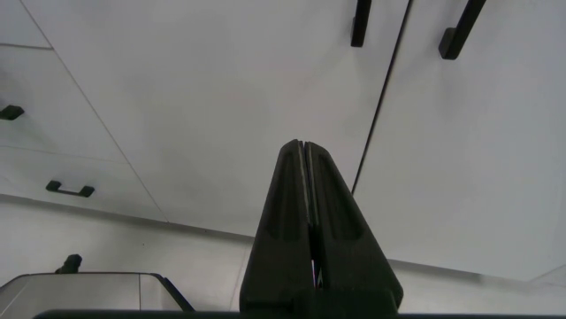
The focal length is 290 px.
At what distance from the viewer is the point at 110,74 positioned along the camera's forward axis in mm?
375

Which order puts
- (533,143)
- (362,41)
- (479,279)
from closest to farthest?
(362,41) → (533,143) → (479,279)

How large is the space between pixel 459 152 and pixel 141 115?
466 millimetres

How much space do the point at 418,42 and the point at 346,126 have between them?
0.452 feet

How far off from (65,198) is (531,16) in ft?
2.928

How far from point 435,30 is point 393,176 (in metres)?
0.245

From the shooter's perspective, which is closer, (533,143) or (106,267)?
(533,143)

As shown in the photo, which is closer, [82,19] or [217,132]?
[82,19]

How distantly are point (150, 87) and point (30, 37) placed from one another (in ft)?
0.467

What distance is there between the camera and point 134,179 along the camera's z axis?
0.581 meters

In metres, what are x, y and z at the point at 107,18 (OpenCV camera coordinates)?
(-0.191, -0.156, 0.313)

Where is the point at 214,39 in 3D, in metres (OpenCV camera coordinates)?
(-0.075, -0.135, 0.320)

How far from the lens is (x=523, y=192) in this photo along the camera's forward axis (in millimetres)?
465

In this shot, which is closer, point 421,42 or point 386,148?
point 421,42

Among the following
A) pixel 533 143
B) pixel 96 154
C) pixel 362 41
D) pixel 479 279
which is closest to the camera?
pixel 362 41

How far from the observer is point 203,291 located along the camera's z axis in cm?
69.6

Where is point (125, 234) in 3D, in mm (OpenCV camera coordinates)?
(-423, 195, 779)

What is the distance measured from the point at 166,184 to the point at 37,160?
25.8cm

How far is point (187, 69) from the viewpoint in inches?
14.02

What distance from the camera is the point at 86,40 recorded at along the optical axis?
33.8cm

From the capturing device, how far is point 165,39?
0.327 m

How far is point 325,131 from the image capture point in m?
0.415

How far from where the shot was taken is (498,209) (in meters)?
0.508
